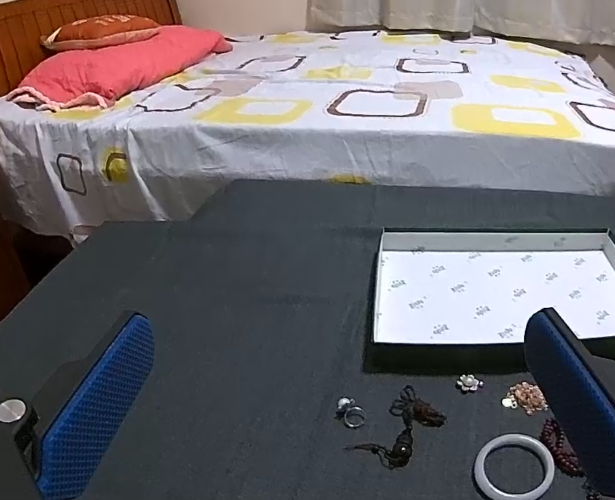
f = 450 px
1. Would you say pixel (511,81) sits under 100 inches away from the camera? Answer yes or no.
yes
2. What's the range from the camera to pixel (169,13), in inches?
~84.0 inches
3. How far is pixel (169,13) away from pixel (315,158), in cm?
~186.0 centimetres
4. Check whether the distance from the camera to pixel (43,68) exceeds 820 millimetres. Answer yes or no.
yes
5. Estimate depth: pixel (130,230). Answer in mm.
~691 millimetres
